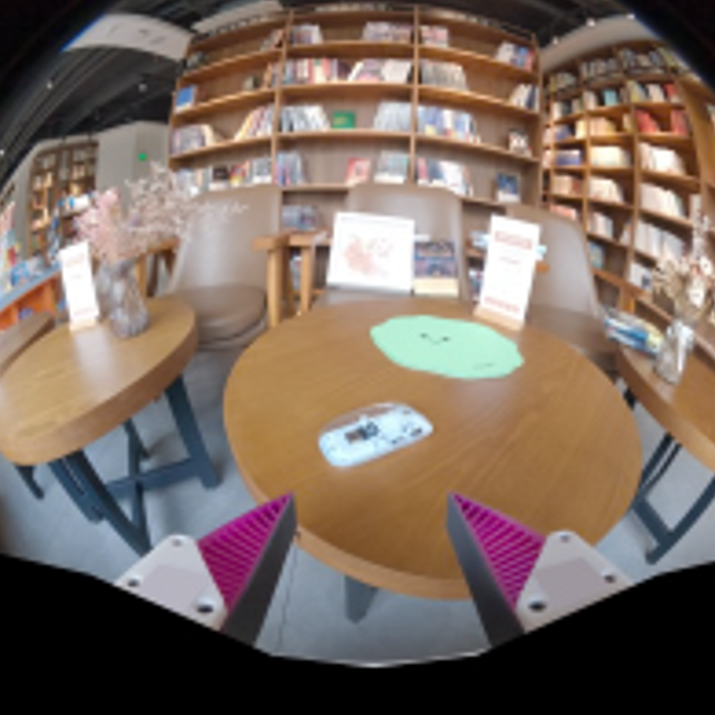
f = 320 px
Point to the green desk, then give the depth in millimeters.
Green desk not found.
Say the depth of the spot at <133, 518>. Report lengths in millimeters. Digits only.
557
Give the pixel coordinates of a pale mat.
<449, 350>
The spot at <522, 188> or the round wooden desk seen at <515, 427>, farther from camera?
spot at <522, 188>
